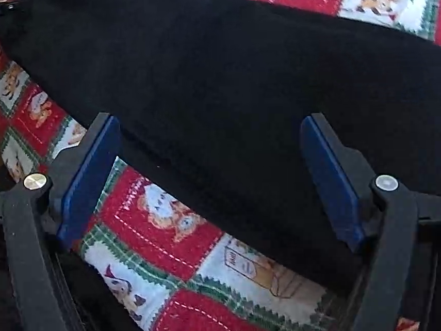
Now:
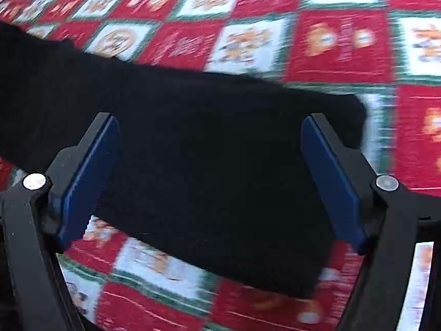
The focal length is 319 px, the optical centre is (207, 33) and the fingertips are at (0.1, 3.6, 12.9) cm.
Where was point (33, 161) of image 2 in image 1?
[95, 112]
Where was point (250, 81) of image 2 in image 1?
[404, 37]
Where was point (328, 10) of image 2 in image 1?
out of view
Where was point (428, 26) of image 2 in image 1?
out of view
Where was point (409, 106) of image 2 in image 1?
out of view
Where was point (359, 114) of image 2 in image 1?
out of view
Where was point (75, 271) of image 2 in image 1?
[135, 268]
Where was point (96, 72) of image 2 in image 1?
[194, 6]
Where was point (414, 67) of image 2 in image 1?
out of view
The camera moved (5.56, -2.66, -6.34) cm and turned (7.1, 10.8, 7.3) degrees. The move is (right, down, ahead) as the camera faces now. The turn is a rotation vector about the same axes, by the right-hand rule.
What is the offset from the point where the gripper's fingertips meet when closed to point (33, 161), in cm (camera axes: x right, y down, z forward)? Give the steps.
In image 1: (95, 112)
Lens distortion: too large to triangulate
Depth by eye ≈ 26.9 cm
Right of the camera ≈ -17.7 cm
Down from the camera ≈ 13.0 cm
From the fingertips = (right, down, depth) − fingertips = (-17.7, 13.0, 26.9) − (0.1, 3.6, 12.9) = (-17.8, 9.4, 14.0) cm
Would closing now pinch that exact spot? no
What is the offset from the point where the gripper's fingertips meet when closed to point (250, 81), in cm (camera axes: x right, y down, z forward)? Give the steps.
In image 1: (404, 37)
Lens distortion: too large to triangulate
Depth by eye ≈ 25.4 cm
Right of the camera = (x − centre x) × depth / focal length = (250 − 207) × 25.4 / 319 = 3.4 cm
Down from the camera = (y − centre y) × depth / focal length = (81 − 33) × 25.4 / 319 = 3.8 cm
From the fingertips = (right, down, depth) − fingertips = (3.4, 3.8, 25.4) − (0.1, 3.6, 12.9) = (3.3, 0.2, 12.5) cm
Would closing now pinch that exact spot? no
